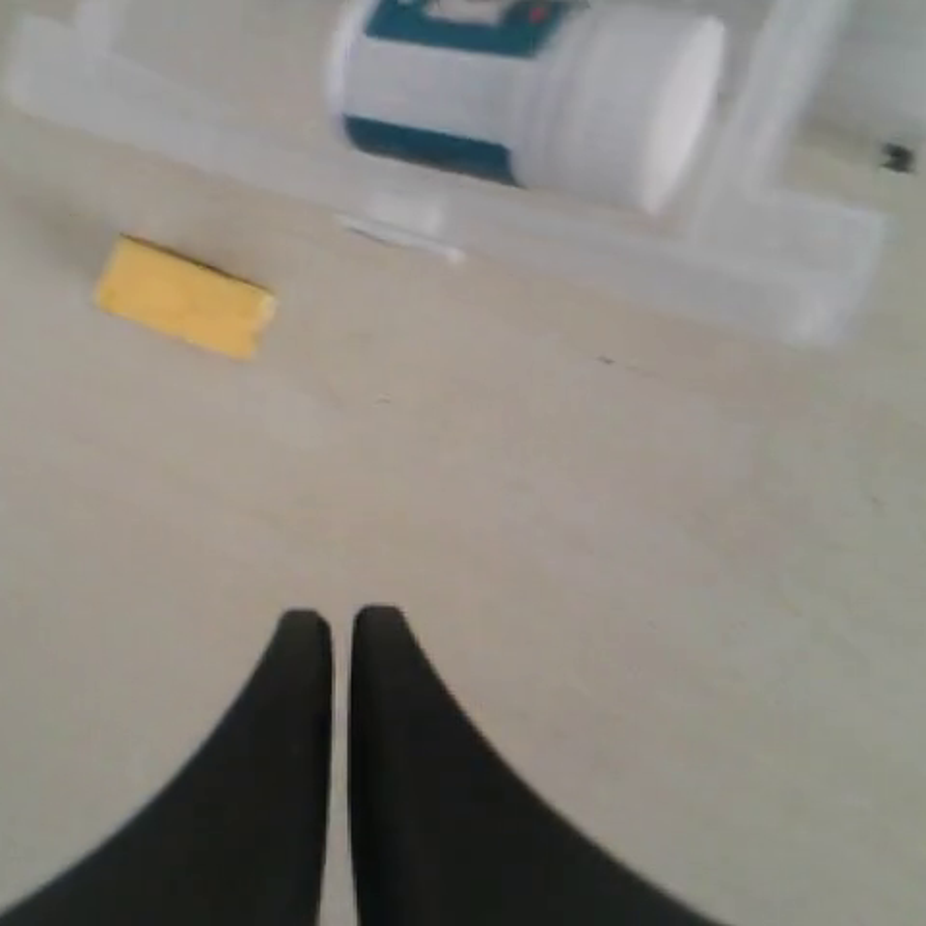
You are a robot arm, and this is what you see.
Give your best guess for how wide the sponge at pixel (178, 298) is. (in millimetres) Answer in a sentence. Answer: The span of the sponge at pixel (178, 298) from edge to edge is 33 mm.
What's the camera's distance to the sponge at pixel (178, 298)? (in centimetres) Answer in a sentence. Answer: The depth of the sponge at pixel (178, 298) is 40.9 cm.
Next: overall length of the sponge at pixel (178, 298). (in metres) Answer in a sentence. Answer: Lengthwise, the sponge at pixel (178, 298) comes in at around 0.070 m.
